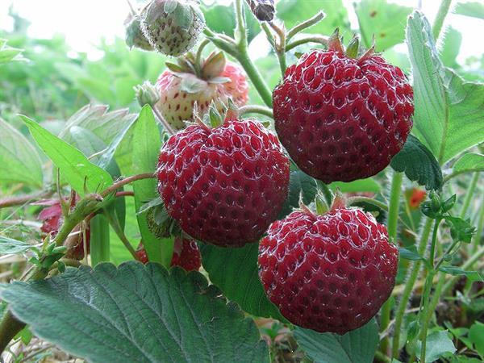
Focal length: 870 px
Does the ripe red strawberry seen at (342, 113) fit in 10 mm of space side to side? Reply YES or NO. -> NO
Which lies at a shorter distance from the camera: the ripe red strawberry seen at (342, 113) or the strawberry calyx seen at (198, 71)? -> the ripe red strawberry
